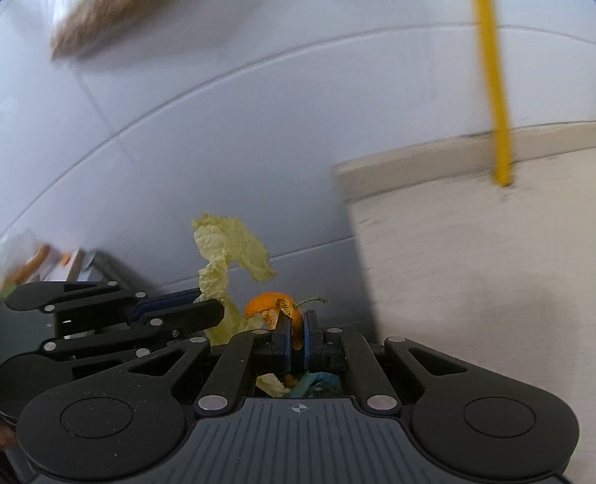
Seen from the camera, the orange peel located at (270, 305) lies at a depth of 14.0 cm.
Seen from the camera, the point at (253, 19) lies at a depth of 18.2 cm.
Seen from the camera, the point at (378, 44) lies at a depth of 20.1 cm.
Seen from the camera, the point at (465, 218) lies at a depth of 24.1 cm.
